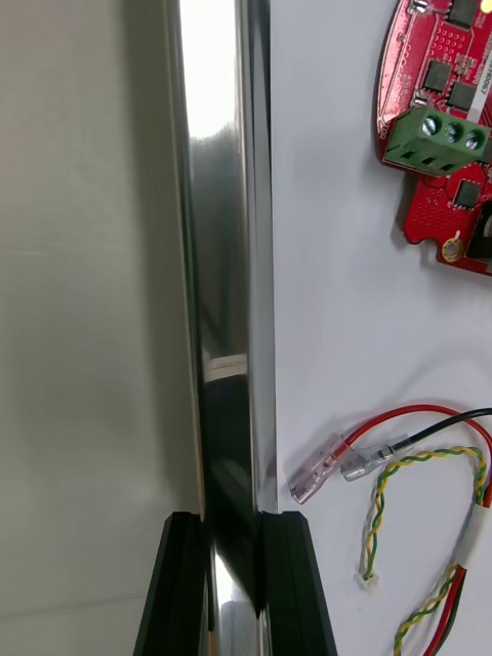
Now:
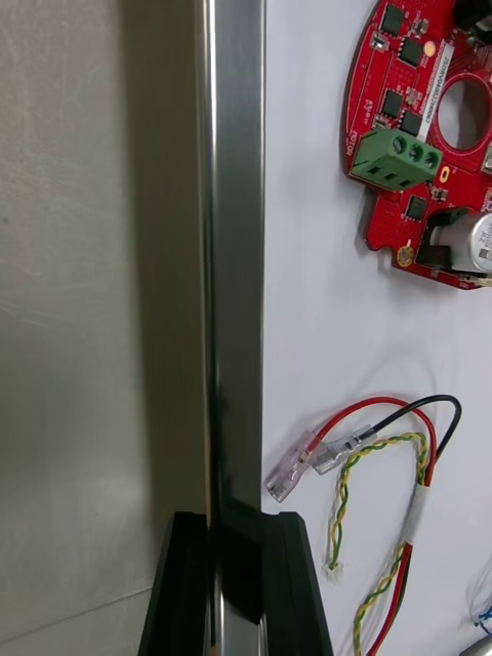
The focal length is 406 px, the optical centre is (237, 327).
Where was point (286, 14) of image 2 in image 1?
out of view
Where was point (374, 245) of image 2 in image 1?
moved
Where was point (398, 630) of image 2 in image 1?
out of view
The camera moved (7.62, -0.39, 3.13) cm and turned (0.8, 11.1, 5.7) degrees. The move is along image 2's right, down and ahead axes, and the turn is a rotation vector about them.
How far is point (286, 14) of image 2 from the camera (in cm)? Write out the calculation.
In image 1: out of view, so can't triangulate
Depth by eye: about 10.2 cm
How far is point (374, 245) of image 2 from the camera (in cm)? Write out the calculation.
In image 1: it moved, so can't triangulate
Depth by eye: about 12.1 cm
